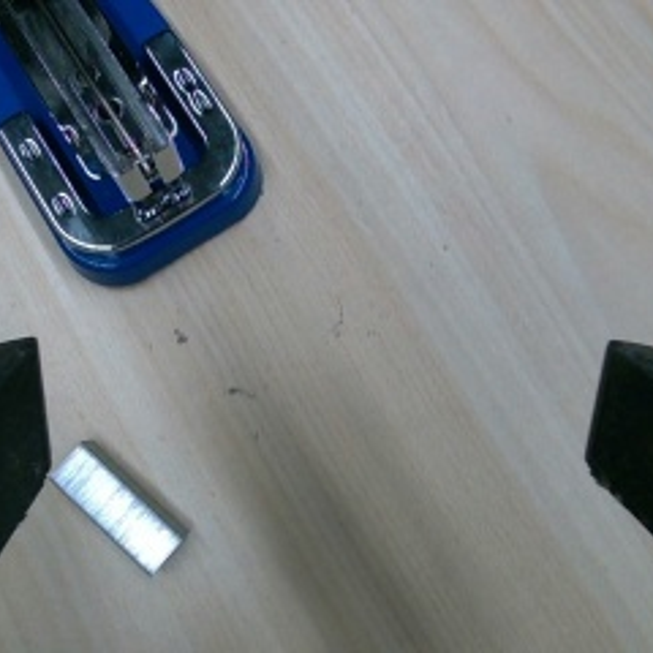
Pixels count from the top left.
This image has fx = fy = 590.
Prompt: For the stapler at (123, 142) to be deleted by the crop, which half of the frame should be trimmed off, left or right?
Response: left

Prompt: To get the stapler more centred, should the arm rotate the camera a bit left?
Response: yes

